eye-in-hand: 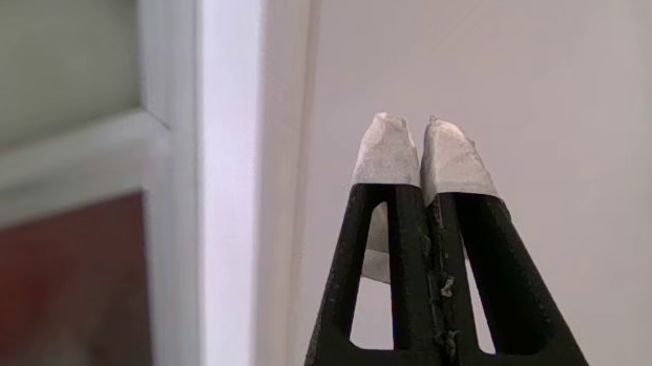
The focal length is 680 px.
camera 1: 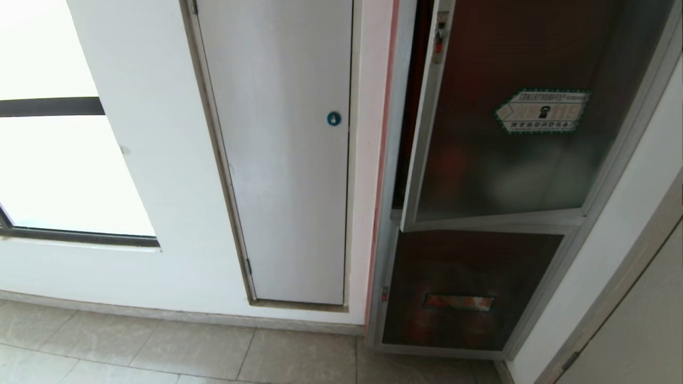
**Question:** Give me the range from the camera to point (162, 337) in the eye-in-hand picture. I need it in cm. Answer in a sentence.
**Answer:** The distance from the camera to point (162, 337) in the eye-in-hand picture is 98.7 cm.

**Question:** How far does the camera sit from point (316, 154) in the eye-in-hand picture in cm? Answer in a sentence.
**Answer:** The z-distance from the camera to point (316, 154) in the eye-in-hand picture is 72.8 cm.

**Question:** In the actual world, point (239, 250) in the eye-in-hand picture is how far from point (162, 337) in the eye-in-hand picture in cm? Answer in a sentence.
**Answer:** In the real scene, point (239, 250) in the eye-in-hand picture and point (162, 337) in the eye-in-hand picture are separated by 23.1 cm, point to point.

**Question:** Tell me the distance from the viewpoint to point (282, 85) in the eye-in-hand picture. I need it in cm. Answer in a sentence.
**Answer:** The estimated depth of point (282, 85) in the eye-in-hand picture from the camera is 69.8 cm.

